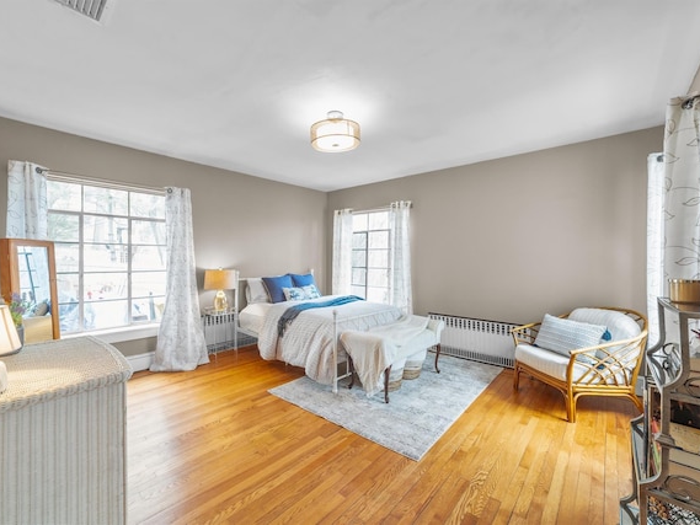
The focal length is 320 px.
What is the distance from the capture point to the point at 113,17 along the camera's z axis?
1692 mm

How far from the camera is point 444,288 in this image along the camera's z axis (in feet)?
15.0

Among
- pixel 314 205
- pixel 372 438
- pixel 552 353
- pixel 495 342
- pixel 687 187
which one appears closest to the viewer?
pixel 687 187

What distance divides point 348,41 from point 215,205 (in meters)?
3.27

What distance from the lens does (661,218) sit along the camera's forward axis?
294 cm

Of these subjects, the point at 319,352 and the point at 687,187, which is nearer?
the point at 687,187

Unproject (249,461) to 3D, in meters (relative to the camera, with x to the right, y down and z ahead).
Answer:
(-0.69, 1.37, 2.14)

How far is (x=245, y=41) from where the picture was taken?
189cm

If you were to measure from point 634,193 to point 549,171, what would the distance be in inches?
31.9

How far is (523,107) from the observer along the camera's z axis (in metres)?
2.74

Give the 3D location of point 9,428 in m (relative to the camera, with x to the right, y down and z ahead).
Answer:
(-1.07, 0.52, 0.96)

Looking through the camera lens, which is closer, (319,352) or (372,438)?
(372,438)

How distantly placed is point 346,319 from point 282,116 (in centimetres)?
211

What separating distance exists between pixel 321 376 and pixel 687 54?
146 inches

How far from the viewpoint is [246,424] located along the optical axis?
2.61 metres

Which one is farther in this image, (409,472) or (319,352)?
(319,352)

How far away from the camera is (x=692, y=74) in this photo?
225 cm

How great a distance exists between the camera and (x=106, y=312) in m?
3.65

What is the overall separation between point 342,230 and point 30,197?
4.04m

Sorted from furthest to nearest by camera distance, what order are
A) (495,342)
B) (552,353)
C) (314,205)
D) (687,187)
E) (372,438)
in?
1. (314,205)
2. (495,342)
3. (552,353)
4. (372,438)
5. (687,187)

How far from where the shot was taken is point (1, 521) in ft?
3.13

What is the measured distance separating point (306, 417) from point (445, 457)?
1.17m

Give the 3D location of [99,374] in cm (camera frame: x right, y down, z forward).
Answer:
(-93, 41, 114)
